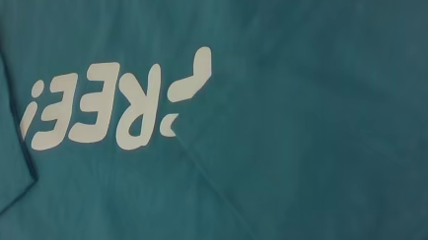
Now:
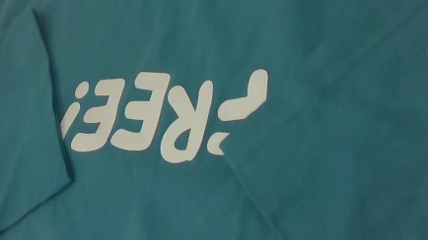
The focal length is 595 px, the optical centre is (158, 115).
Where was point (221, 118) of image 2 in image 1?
[170, 100]
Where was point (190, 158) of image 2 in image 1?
[145, 143]
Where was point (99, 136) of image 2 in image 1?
[57, 132]
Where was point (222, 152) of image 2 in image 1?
[174, 134]
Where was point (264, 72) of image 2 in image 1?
[207, 49]
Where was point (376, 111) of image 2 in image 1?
[313, 74]
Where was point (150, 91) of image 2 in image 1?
[102, 82]
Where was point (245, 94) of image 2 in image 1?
[191, 73]
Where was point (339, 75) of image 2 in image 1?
[276, 43]
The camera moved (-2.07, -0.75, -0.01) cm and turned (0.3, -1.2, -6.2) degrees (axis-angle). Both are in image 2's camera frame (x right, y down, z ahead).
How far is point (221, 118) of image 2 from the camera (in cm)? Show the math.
In image 1: (170, 100)
Lens distortion: small
With the camera's turn undone = (170, 100) rotated by (-0.3, 1.2, 6.2) degrees = (184, 105)
Parallax in x = 184 - 221 = -37 px
Pixels from centre = 184 - 158 = 26 px
Depth = (focal length * move right - pixels from centre * move ahead) / parallax = (595 * (-2.07) - 26 * (-0.01)) / (-37) = (-1231.65 - (-0.26)) / (-37) = -1231.39 / (-37) = 33.3 cm
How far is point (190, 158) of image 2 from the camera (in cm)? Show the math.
In image 1: (145, 143)
Lens distortion: small
With the camera's turn undone = (145, 143) rotated by (-0.3, 1.2, 6.2) degrees = (154, 145)
Parallax in x = 154 - 190 = -36 px
Pixels from centre = 154 - 158 = -4 px
Depth = (focal length * move right - pixels from centre * move ahead) / parallax = (595 * (-2.07) - (-4) * (-0.01)) / (-36) = (-1231.65 - 0.04) / (-36) = -1231.69 / (-36) = 34.2 cm
